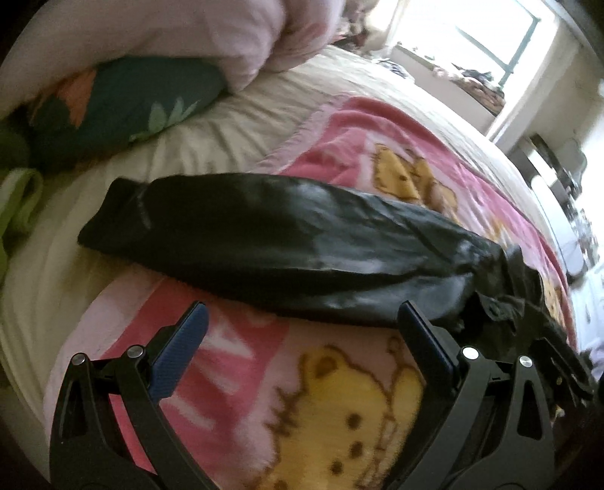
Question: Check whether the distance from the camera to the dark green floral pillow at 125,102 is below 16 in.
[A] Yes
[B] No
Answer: [A] Yes

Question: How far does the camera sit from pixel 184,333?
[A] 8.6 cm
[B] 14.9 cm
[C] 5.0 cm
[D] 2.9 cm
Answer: [A] 8.6 cm

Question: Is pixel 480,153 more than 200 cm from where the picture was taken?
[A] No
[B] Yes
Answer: [A] No

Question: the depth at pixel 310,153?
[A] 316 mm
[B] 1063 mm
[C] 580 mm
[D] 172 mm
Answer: [A] 316 mm

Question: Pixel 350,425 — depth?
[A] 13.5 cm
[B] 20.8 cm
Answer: [A] 13.5 cm

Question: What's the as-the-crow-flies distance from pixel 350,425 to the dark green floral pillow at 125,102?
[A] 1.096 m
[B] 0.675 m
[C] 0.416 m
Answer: [C] 0.416 m

